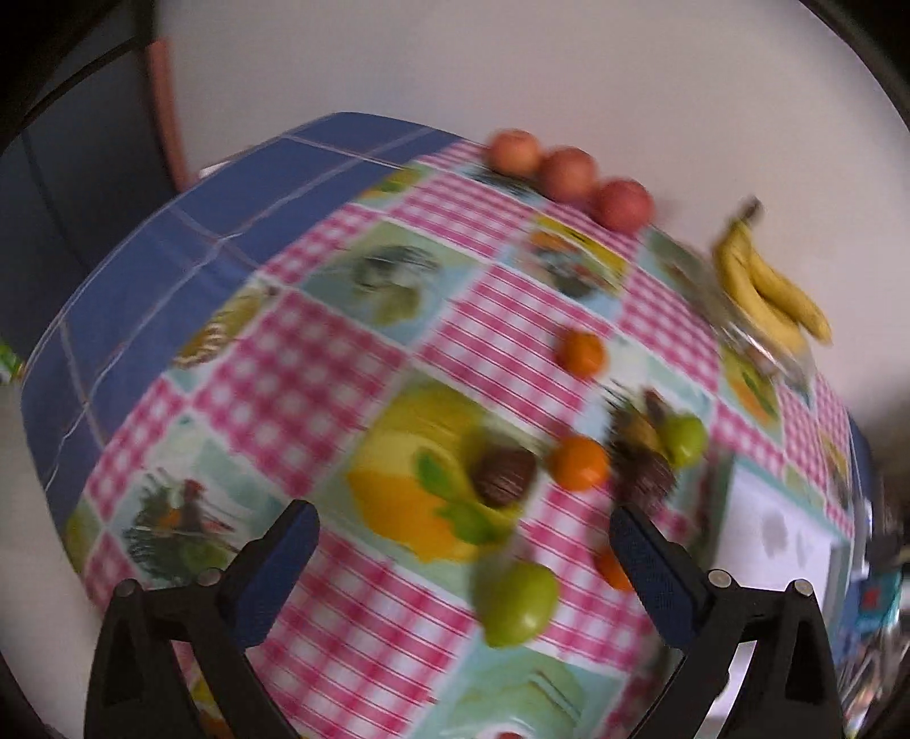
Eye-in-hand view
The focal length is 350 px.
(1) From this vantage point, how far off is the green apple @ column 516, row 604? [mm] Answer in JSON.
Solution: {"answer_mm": 150}
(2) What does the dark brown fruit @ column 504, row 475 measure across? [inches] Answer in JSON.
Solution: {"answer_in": 1.3}
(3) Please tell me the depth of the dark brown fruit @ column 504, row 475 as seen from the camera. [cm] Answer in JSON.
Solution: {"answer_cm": 18.7}
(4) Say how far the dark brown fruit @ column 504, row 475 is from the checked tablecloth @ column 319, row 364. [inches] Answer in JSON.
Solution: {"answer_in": 5.6}
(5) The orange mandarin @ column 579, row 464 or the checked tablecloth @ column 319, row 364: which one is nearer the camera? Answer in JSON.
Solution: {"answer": "orange mandarin"}
